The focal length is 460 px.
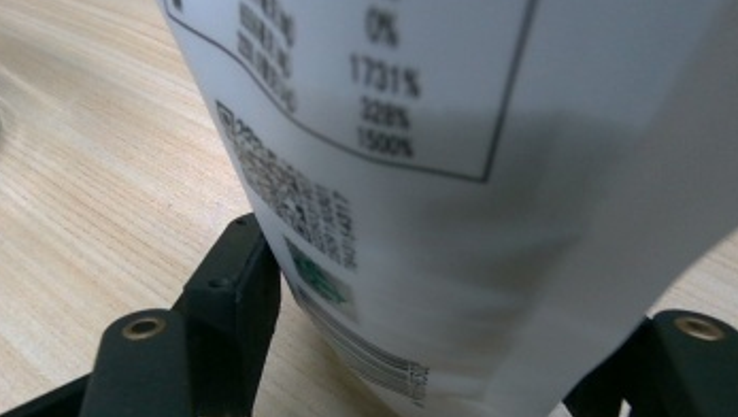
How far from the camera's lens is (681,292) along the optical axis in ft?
0.41

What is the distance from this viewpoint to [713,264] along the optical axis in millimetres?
130

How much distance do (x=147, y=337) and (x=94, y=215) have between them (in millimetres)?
98

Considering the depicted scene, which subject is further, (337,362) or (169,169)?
(169,169)

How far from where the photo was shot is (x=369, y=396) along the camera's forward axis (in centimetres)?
11.0

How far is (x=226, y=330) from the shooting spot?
7.0 cm

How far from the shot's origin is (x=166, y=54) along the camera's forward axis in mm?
186

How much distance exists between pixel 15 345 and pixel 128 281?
3.1 centimetres

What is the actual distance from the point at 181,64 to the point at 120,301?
3.98 inches

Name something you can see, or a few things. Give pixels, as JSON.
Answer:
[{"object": "white pouch", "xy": [456, 173]}]

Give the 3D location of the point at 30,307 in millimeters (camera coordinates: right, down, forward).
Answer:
(-94, 27, 124)

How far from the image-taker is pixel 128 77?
0.18 metres

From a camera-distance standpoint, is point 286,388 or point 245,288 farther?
point 286,388

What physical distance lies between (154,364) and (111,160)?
12.0 cm

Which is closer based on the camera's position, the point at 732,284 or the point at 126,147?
the point at 732,284

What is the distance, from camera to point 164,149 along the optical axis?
0.512ft

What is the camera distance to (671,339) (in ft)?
0.21

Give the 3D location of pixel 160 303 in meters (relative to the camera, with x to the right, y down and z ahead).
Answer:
(-0.057, 0.026, 0.124)
